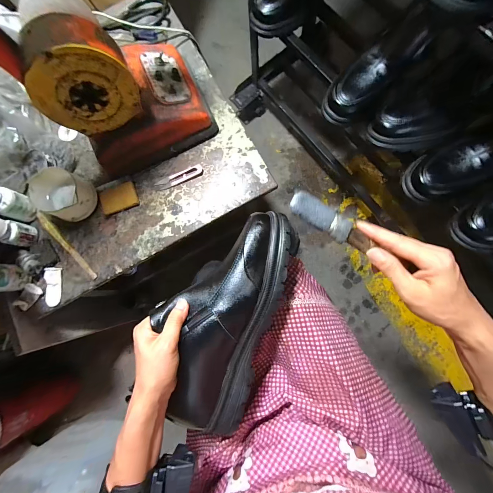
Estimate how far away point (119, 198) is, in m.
0.485
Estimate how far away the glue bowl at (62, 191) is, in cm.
46.6
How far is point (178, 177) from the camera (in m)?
0.487
